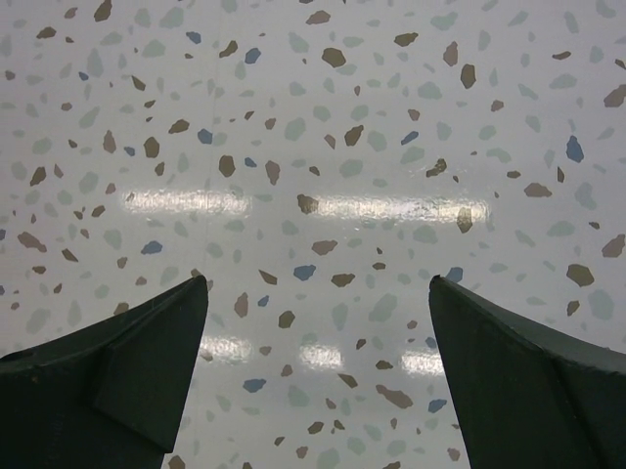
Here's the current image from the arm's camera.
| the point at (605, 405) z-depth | 5.8 centimeters |
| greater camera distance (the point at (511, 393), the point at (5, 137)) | the point at (5, 137) |
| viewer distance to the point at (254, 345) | 31.9 centimeters |
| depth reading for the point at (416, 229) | 31.2 centimeters |
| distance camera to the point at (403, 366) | 30.7 centimeters |
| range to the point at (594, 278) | 29.7 centimeters |
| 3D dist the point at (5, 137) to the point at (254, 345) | 30.0 centimeters |
